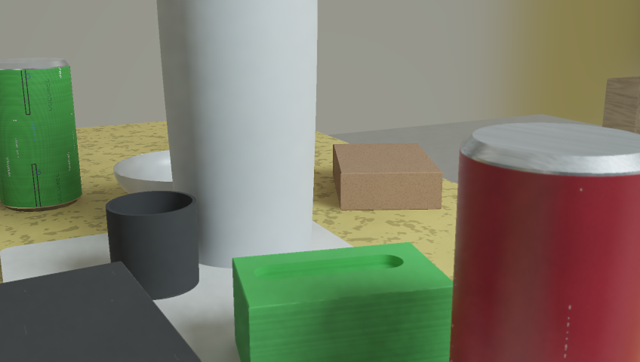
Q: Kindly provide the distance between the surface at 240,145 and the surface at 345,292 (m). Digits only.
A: 0.152
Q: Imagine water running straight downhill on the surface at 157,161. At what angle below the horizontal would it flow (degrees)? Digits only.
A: 67
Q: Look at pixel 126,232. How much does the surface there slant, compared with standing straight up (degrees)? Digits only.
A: 0
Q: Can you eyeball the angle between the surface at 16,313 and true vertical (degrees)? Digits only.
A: 90
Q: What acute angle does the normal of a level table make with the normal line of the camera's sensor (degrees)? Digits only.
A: 75
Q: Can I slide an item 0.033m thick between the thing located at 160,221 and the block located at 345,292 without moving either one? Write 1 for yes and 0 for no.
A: 1
